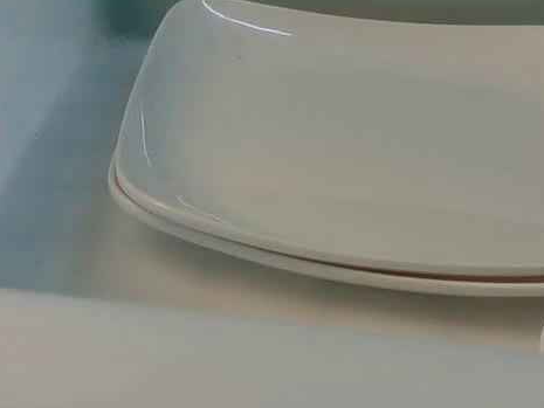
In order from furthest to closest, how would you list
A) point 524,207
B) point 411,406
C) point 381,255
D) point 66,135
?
point 66,135
point 524,207
point 381,255
point 411,406

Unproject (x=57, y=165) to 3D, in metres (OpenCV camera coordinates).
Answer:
(-0.097, -0.017, 0.482)

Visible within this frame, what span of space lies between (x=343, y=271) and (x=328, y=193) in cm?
6.4

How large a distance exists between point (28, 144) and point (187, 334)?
367 millimetres

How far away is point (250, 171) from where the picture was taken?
1.452ft

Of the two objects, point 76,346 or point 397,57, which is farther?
point 397,57

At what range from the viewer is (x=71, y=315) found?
15.0 centimetres

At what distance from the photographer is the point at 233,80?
511mm

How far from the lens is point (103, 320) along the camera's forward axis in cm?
14.9

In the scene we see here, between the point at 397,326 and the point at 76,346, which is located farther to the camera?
the point at 397,326

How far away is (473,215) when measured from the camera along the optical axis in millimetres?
431

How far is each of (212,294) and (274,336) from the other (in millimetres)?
252

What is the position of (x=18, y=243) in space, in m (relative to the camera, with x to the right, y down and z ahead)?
(-0.102, 0.016, 0.424)

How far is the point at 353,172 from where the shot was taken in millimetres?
453

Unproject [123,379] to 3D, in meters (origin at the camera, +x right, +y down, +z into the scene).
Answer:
(-0.020, 0.023, 0.140)

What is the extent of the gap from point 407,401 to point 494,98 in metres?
0.411

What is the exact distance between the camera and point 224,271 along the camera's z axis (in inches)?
16.12

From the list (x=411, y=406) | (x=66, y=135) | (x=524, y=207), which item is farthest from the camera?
(x=66, y=135)

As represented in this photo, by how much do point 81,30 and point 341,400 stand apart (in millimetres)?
474

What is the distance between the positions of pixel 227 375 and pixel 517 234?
298 millimetres

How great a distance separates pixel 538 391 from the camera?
137 mm

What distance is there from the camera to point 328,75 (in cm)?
53.1

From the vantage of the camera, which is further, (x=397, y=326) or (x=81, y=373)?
(x=397, y=326)
